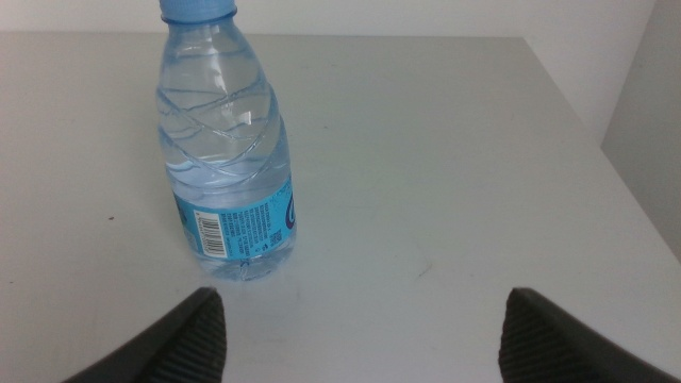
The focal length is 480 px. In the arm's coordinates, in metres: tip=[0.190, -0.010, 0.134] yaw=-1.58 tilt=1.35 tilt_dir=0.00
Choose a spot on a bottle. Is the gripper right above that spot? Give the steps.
Bottle: pixel (220, 122)
Going straight down, the gripper lands: below the picture
Error right in the picture ≈ -0.061 m
Error up in the picture ≈ 0.120 m
Picture right, in the arm's axes = (cos(yaw), sin(yaw)) = (cos(-1.58), sin(-1.58)) = (-0.009, -1.000)
Picture up, in the arm's axes = (-sin(yaw), cos(yaw)) = (1.000, -0.009)
Move = error right × picture right + error up × picture up = -0.061 × (-0.009, -1.000) + 0.120 × (1.000, -0.009) = (0.121, 0.060) m
New position = tip + move = (0.190, -0.010) + (0.121, 0.060) = (0.311, 0.050) m
Distance to move = √(0.121² + 0.060²) = 0.135 m
Lined up (within 0.02 m)? 0.135 ≥ 0.02, so no
